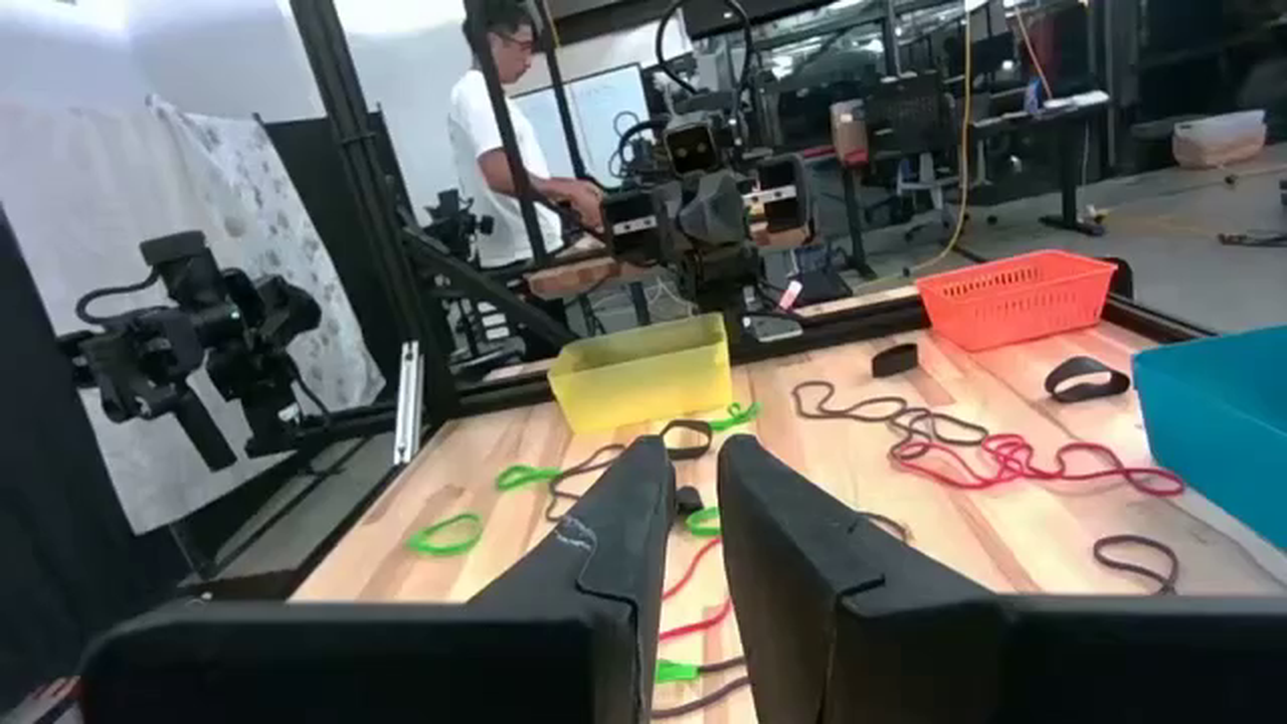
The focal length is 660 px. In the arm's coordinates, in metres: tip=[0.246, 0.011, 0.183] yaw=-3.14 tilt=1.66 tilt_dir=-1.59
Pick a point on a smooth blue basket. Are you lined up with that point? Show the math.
Smooth blue basket: pixel (1235, 439)
Spot straight below the gripper: below the picture
Error right in the picture: about 0.262 m
Error up in the picture: about 0.204 m
Picture right, in the arm's axes = (cos(yaw), sin(yaw)) = (cos(-3.14), sin(-3.14)) = (-1.000, -0.002)
Picture up, in the arm's axes = (-sin(yaw), cos(yaw)) = (0.002, -1.000)
Move = error right * picture right + error up * picture up = 0.262 * (-1.000, -0.002) + 0.204 * (0.002, -1.000) = (-0.262, -0.205) m
New position = tip + move = (0.246, 0.011) + (-0.262, -0.205) = (-0.016, -0.194) m
Length of the move = sqrt((-0.262)^2 + (-0.205)^2) = 0.333 m
Lined up (within 0.02 m)? 0.333 >= 0.02, so no
